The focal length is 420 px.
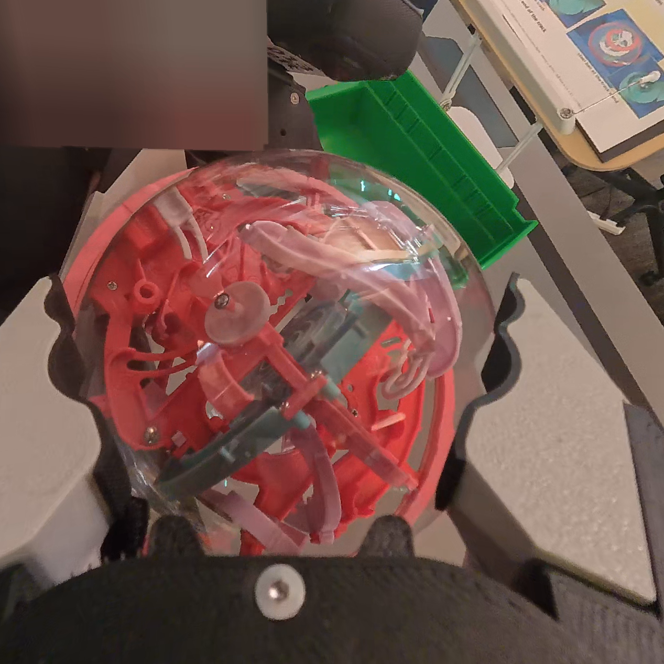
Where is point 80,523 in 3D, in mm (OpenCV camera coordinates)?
(-39, 29, 63)

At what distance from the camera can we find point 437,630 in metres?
0.051

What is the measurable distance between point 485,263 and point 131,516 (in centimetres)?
40.1

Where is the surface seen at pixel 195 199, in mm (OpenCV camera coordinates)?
(-48, -47, 140)

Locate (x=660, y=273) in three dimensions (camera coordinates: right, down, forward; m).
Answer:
(1.471, -0.281, 2.088)

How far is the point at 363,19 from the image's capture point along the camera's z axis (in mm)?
138

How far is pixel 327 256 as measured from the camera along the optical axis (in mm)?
131

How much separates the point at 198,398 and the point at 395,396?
0.062m

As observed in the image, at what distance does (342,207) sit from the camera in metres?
0.141

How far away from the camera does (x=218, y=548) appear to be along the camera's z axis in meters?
0.129

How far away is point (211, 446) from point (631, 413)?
0.097 meters

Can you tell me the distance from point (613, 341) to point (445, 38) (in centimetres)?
60.4

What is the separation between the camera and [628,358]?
66.3 cm

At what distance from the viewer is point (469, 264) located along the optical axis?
0.156 metres

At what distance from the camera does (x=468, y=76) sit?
2.515 ft

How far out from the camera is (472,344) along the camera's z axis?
16.1 cm

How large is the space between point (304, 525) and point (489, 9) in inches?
23.25

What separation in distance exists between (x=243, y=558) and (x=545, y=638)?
3.4 cm
